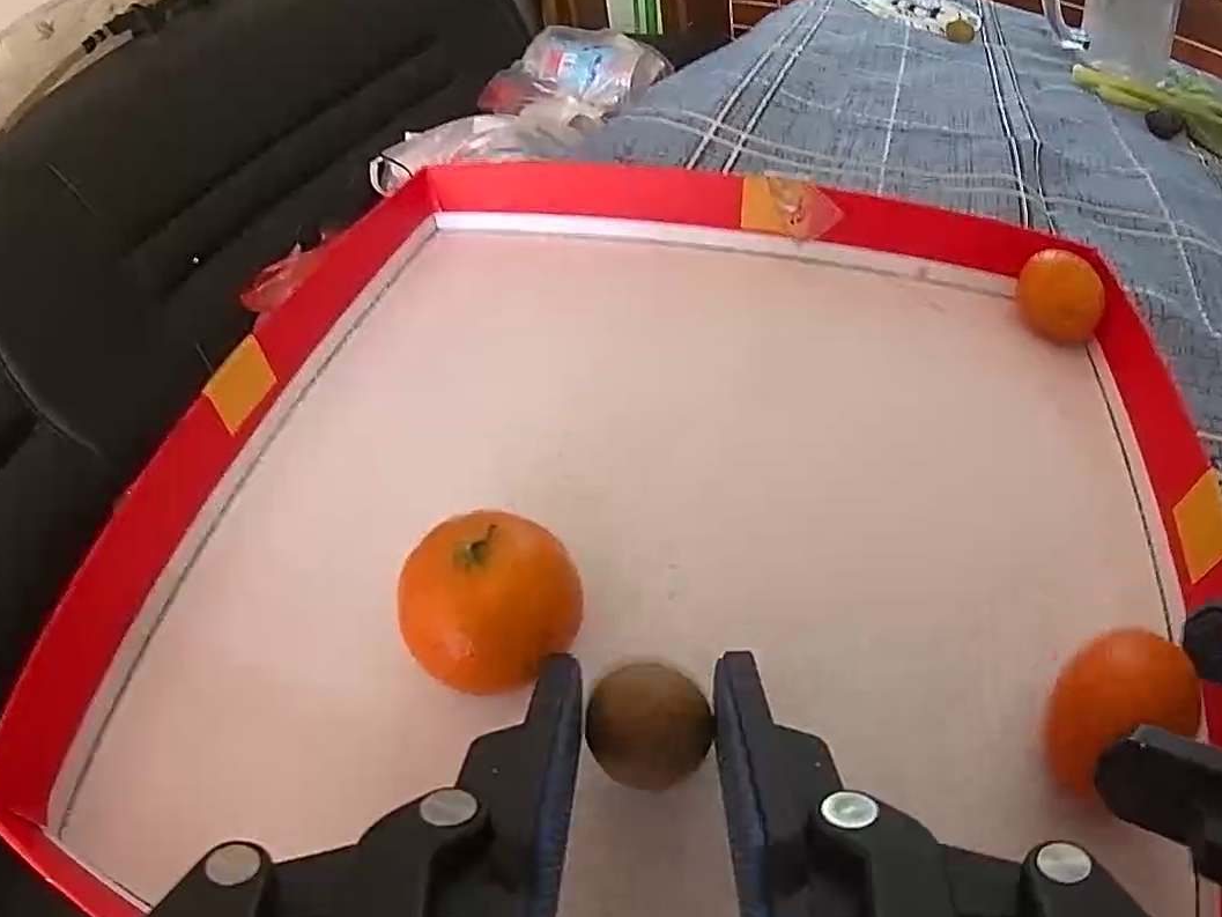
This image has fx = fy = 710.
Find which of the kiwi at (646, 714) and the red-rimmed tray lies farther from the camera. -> The red-rimmed tray
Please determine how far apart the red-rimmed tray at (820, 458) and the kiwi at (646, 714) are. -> 9.3 cm
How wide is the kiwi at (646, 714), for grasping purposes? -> 2.0 cm
